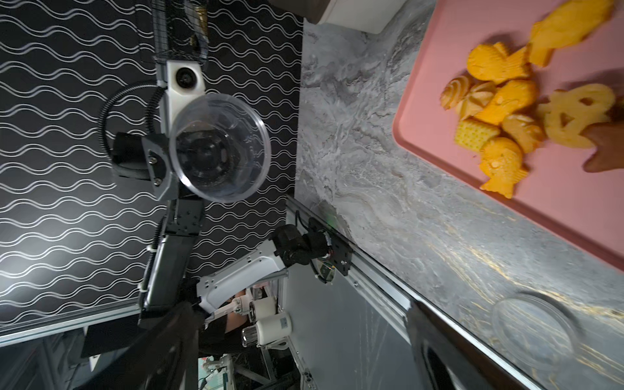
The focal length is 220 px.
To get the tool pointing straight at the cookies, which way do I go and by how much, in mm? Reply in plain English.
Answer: Slide 213 millimeters right and 55 millimeters up.
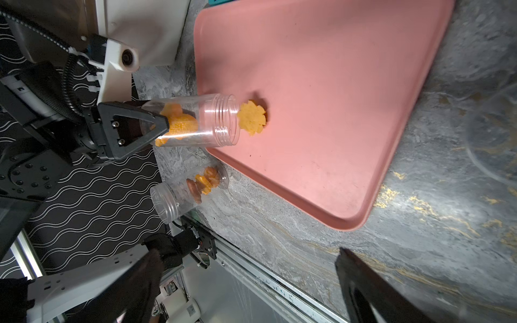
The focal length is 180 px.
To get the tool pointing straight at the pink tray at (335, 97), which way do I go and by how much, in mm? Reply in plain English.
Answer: Slide 83 millimeters right and 58 millimeters up.
